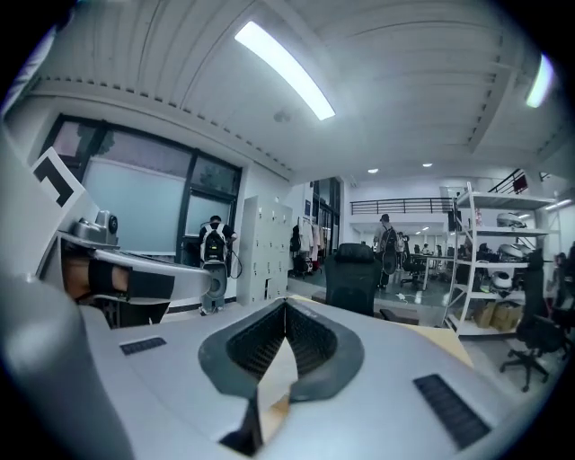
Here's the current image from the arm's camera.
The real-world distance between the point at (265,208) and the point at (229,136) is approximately 1.37 meters.
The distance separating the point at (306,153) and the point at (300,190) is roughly 1.29 meters.
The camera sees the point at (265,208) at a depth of 2.11 meters.
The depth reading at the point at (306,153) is 2.32 meters.
